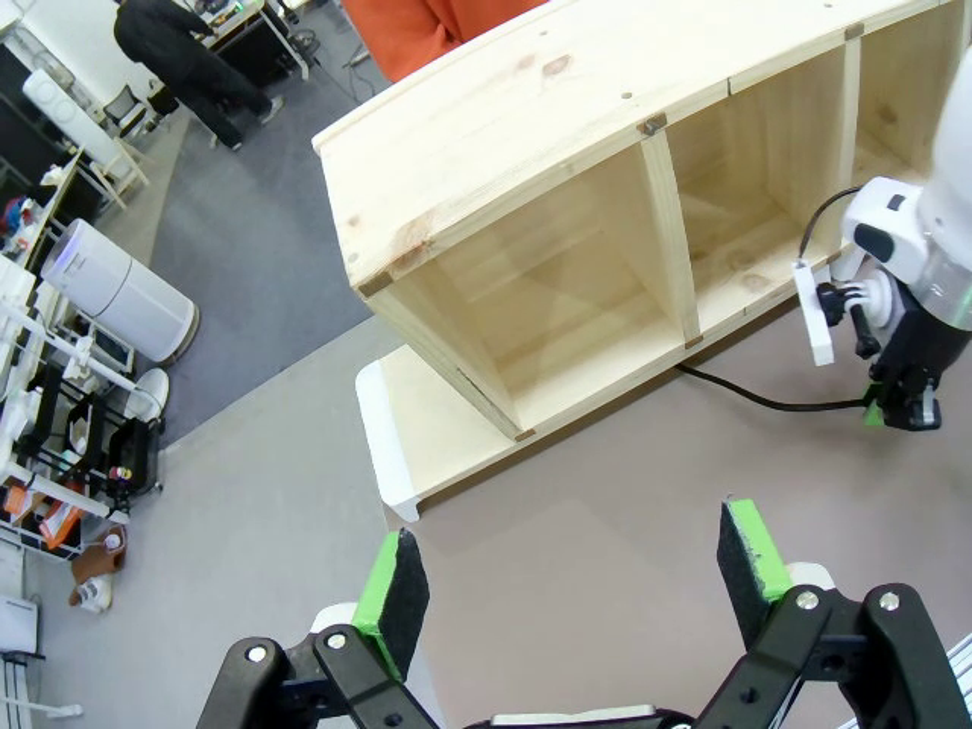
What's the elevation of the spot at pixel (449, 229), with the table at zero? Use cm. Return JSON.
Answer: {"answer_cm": 33.4}
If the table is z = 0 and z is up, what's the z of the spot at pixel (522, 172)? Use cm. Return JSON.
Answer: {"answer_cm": 33.8}
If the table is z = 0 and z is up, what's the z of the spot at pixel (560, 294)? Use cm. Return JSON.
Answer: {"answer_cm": 7.0}
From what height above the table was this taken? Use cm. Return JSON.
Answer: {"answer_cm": 54.1}
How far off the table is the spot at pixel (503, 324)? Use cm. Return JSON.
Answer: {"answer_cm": 7.1}
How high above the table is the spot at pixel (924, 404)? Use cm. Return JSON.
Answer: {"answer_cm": 15.1}
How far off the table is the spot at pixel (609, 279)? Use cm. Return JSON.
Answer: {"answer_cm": 6.6}
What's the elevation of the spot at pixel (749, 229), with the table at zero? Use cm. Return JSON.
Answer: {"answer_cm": 7.0}
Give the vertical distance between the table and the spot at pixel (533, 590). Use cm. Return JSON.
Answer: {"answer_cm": 0.0}
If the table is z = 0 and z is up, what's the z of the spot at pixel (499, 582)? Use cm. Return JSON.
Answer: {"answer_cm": 0.0}
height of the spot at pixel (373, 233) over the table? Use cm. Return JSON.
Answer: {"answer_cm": 33.9}
